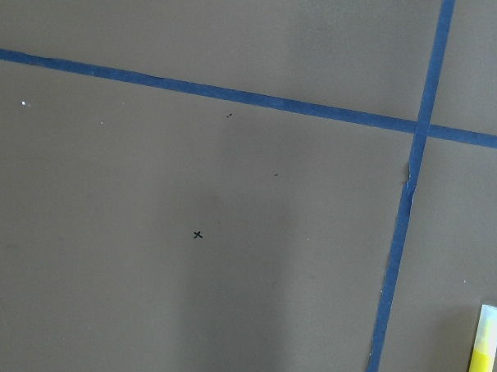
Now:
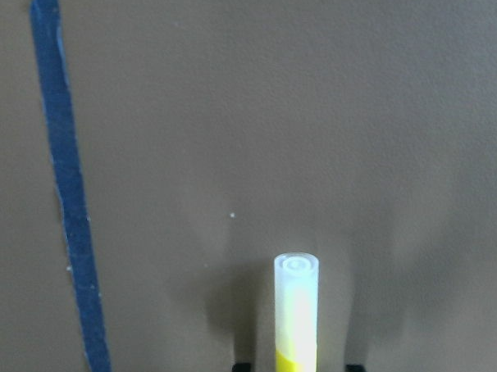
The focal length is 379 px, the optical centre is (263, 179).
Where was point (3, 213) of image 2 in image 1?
[361, 259]
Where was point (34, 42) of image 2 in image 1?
[402, 195]
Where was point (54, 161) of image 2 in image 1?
[392, 242]
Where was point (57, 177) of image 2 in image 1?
[391, 248]
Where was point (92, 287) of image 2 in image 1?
[388, 302]
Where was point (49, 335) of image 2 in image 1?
[357, 324]
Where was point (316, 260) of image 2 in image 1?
out of view
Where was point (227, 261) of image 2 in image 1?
[457, 302]
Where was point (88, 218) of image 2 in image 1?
[398, 269]
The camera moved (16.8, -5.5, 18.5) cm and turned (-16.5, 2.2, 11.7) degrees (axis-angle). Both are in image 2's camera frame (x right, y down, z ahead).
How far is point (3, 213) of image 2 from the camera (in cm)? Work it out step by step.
In image 1: (361, 259)
Lens distortion: small
Corrected for the turn = (361, 259) rotated by (16.5, -2.2, -11.7) degrees = (347, 130)
Parallax in x = 347 - 3 = 344 px
Pixels from centre = 347 - 263 = 84 px
Depth = (focal length · move right - pixels from centre · move ahead) / parallax = (379 · 16.8 - 84 · 18.5) / 344 = (6367.2 - 1554) / 344 = 4813.2 / 344 = 14.0 cm
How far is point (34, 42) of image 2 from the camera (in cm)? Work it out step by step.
In image 1: (402, 195)
Lens distortion: small
Corrected for the turn = (402, 195) rotated by (16.5, -2.2, -11.7) degrees = (380, 57)
Parallax in x = 380 - 34 = 346 px
Pixels from centre = 380 - 263 = 117 px
Depth = (focal length · move right - pixels from centre · move ahead) / parallax = (379 · 16.8 - 117 · 18.5) / 346 = (6367.2 - 2164.5) / 346 = 4202.7 / 346 = 12.1 cm
